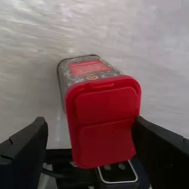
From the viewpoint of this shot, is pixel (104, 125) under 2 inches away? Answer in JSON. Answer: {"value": false}
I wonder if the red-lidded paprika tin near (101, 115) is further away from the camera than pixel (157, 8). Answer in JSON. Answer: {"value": false}
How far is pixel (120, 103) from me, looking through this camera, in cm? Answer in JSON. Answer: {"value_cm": 10.3}
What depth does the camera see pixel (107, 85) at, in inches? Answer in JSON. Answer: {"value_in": 3.9}
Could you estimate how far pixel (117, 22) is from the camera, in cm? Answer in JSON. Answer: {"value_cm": 16.5}
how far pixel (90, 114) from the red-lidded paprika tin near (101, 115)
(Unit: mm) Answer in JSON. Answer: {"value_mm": 7}
